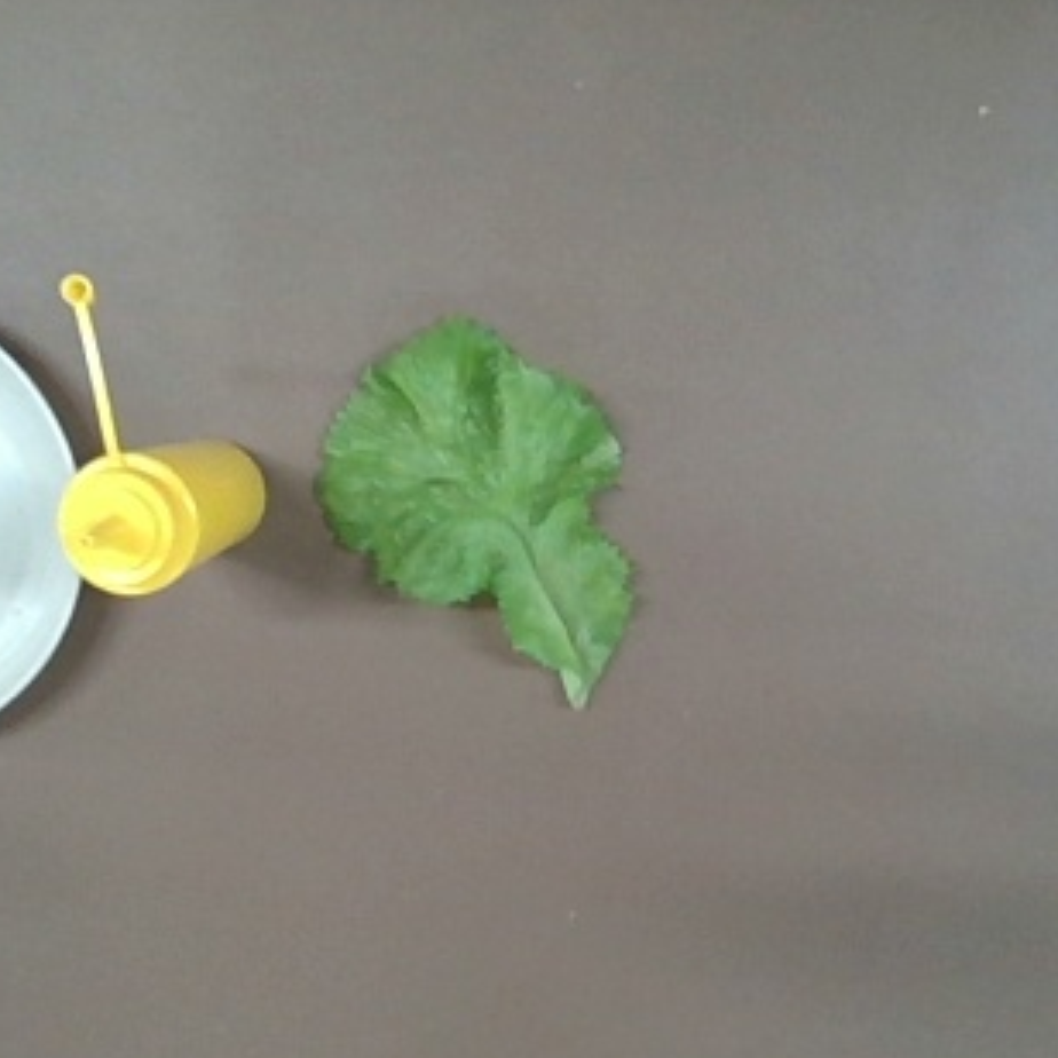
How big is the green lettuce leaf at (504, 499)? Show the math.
Real span: about 14.4 cm
Edge pixels: (349, 398), (631, 581)
Span in the image = sqrt((631 - 349)^2 + (581 - 398)^2) = 336 px
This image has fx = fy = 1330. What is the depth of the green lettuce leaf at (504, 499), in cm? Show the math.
Distance from the camera = focal length * real span / span in the image = 1330 * 14.4 / 336 = 57.0 cm
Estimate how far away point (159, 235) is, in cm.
56.3
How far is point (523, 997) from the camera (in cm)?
61.5
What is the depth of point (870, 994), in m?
0.610
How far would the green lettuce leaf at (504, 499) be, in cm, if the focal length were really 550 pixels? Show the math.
Distance from the camera = focal length * real span / span in the image = 550 * 14.4 / 336 = 23.6 cm
